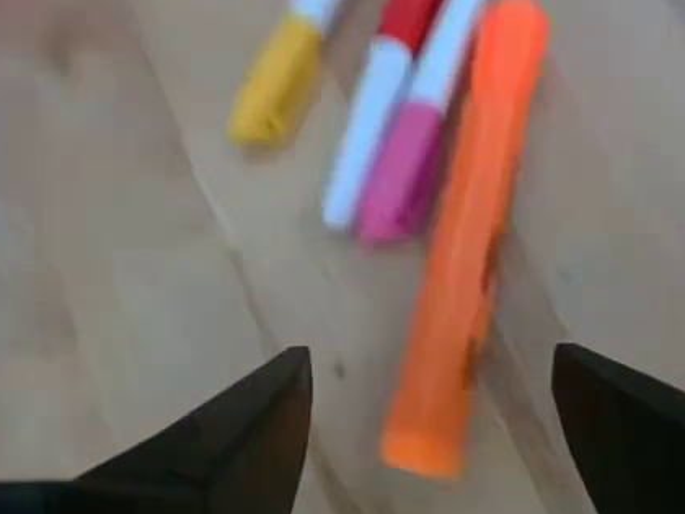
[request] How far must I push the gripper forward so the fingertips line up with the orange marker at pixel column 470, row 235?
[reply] 1.6 centimetres
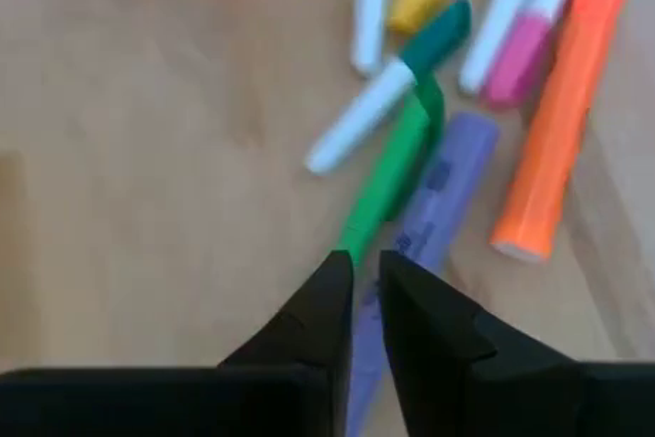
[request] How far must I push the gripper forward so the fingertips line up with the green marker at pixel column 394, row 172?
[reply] 5.5 centimetres
